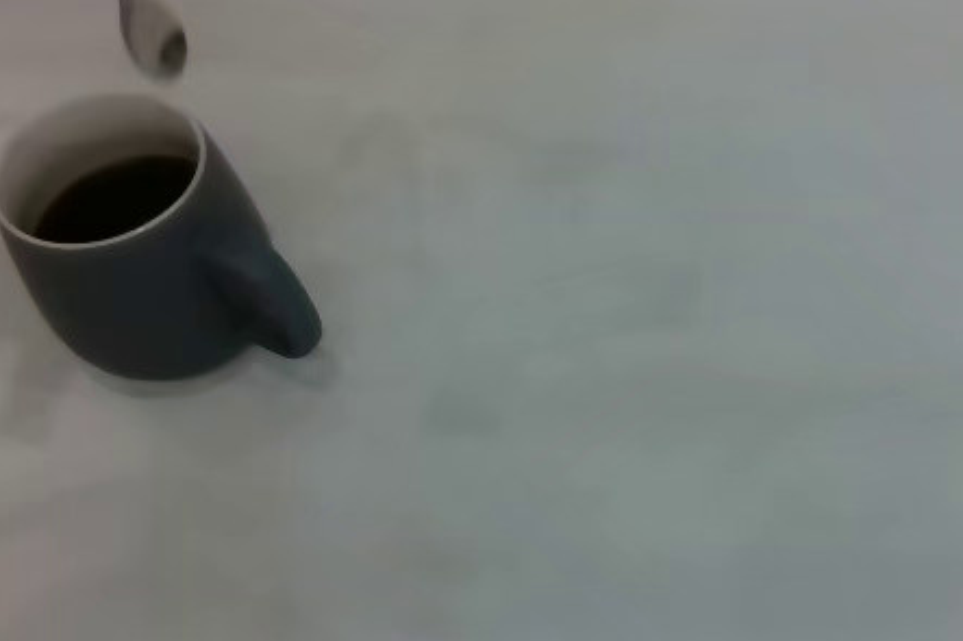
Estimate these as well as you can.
- Do you know how wide the cup is? Answer in cm. Number only.
= 9.6
